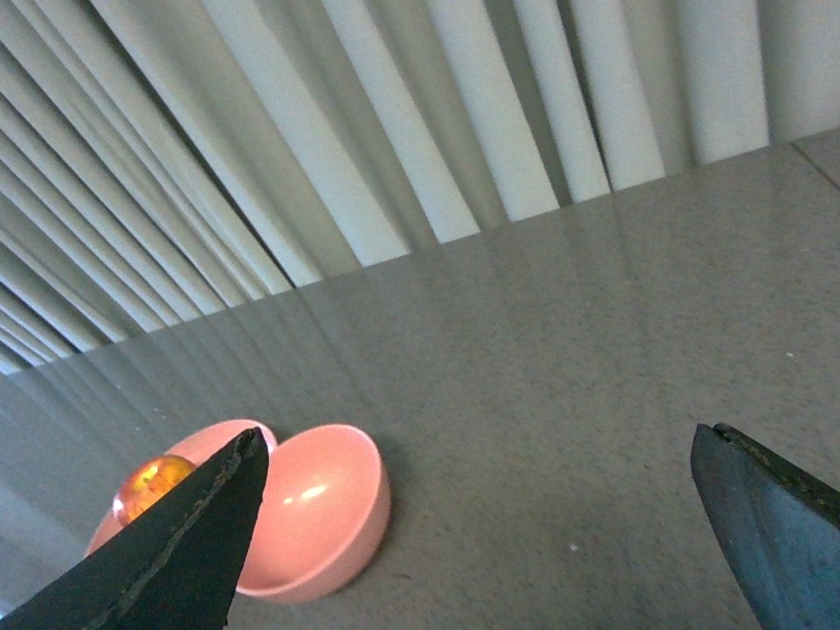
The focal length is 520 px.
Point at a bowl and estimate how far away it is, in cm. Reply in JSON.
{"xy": [322, 521], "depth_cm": 40.1}
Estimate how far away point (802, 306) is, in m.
0.383
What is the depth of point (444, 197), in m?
0.650
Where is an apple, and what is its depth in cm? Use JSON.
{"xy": [162, 473], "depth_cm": 45.2}
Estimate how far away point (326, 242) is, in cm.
74.7
